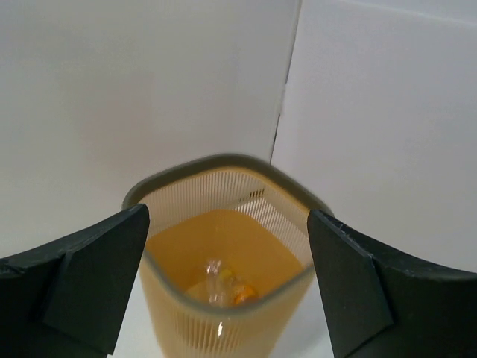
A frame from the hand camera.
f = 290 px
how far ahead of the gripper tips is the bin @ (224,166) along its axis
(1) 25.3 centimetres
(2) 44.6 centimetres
(1)
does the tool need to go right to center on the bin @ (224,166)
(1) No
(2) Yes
(1)
